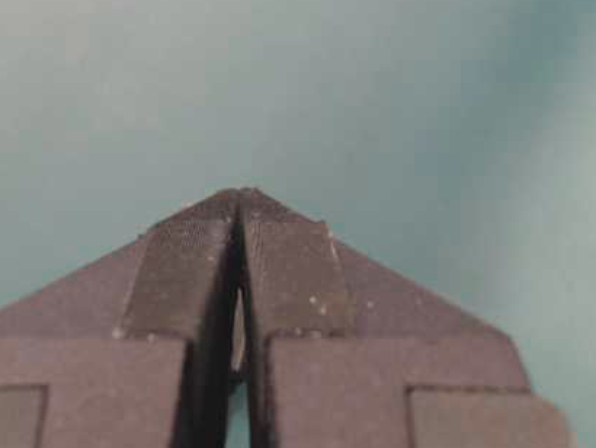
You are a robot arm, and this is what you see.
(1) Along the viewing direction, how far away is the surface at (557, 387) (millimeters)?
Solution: 209mm
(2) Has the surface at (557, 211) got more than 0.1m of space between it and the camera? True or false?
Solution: true
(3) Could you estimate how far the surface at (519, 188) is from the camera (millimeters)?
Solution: 239mm
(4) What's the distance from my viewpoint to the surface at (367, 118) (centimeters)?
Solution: 24.6cm
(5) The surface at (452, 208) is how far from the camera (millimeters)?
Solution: 233mm
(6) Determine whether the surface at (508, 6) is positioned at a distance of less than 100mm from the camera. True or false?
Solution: false
